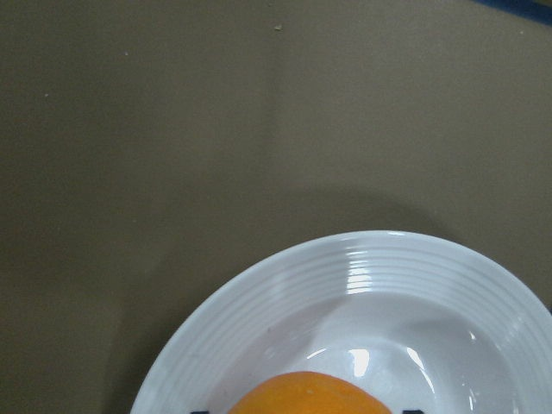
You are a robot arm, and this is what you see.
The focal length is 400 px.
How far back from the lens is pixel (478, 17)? 8.3 inches
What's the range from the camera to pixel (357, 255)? 7.0 inches
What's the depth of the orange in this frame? 5.7 inches
